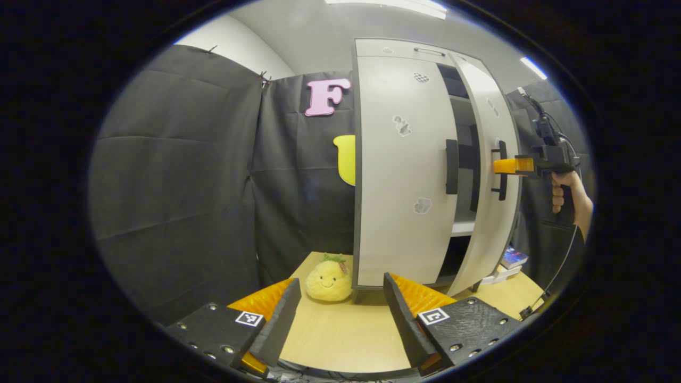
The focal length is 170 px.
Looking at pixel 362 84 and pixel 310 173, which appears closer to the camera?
pixel 362 84

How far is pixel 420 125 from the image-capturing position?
374 millimetres

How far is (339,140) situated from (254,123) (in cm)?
61.4

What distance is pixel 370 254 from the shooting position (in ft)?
1.491

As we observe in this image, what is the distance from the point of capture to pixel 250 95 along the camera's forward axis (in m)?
0.882

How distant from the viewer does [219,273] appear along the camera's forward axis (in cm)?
64.6

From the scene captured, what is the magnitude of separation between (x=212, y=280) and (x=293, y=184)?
0.808 meters

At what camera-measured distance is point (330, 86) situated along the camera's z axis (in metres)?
0.959

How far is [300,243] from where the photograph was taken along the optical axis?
1.047 meters

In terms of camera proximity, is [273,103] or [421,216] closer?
[421,216]

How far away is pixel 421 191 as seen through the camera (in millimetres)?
400

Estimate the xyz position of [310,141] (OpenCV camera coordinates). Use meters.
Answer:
(-0.172, -0.363, 0.984)

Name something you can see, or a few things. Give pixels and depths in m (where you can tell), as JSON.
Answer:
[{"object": "shoe cabinet", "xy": [409, 50]}, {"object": "yellow plush toy", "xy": [328, 280], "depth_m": 0.532}, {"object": "wooden tabletop", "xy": [340, 341]}]

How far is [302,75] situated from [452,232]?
4.701ft

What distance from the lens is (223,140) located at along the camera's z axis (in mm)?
736

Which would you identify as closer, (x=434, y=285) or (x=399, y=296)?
(x=399, y=296)

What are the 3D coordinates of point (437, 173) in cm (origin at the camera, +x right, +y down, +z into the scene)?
(25.4, -6.0, 38.5)

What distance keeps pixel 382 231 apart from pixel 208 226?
0.791m
